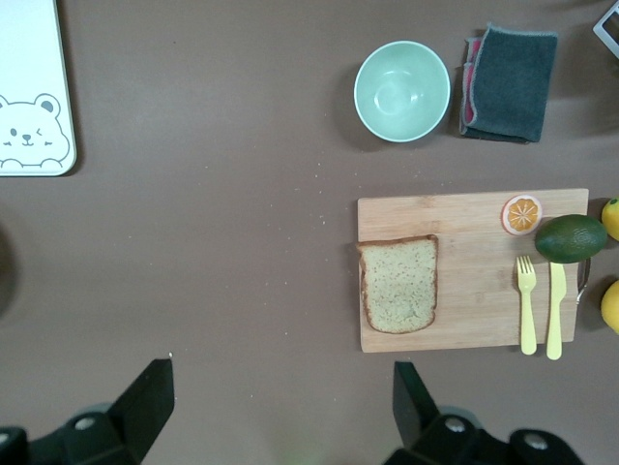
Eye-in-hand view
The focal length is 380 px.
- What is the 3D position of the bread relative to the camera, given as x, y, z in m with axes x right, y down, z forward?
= (0.123, 0.049, 0.529)
